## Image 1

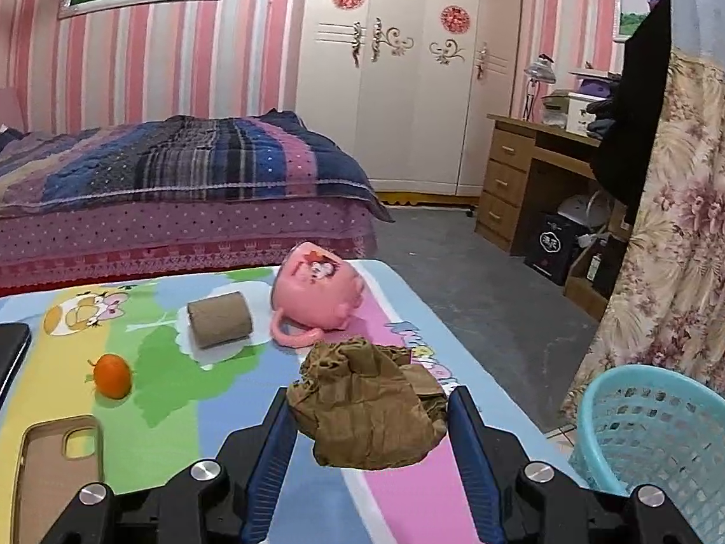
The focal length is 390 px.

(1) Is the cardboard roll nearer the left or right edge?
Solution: Left
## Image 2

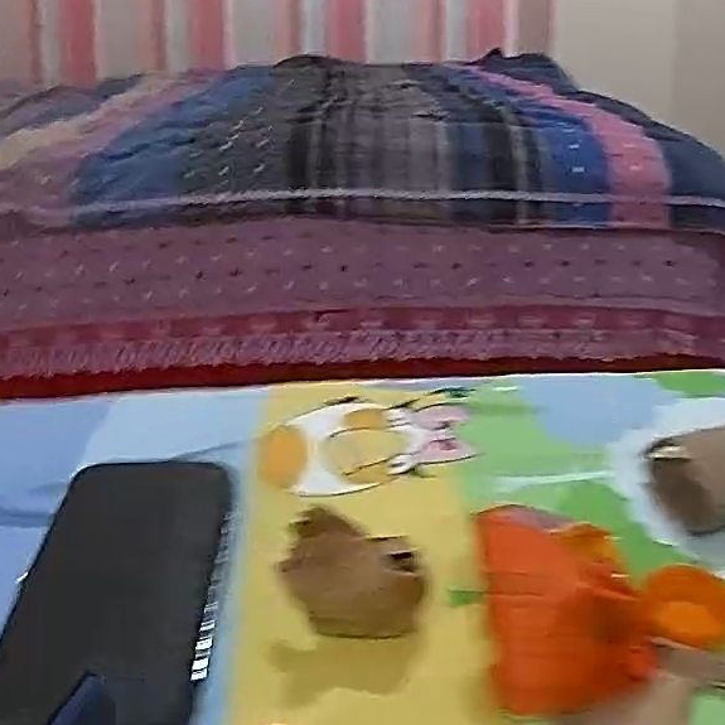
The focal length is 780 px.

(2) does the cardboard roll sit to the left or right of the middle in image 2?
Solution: Right
